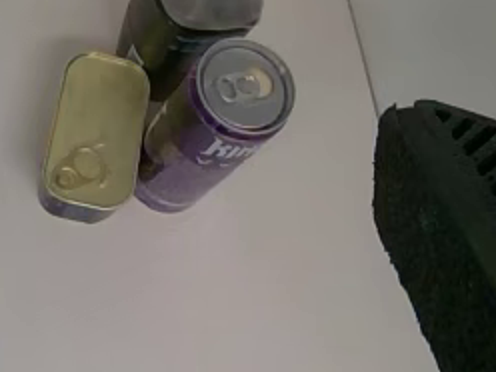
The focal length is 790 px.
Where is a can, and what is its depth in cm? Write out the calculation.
Position in the image: (233, 101)
Opposite edges: (171, 98), (246, 157)
Span in the image = sqrt((246 - 171)**2 + (157 - 98)**2) = 95 px
True span ~ 5.1 cm
Distance = focal length * true span / span in the image = 790 * 5.1 / 95 = 42.4 cm
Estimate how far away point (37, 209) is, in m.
0.503
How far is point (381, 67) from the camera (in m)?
0.609
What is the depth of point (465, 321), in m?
0.082
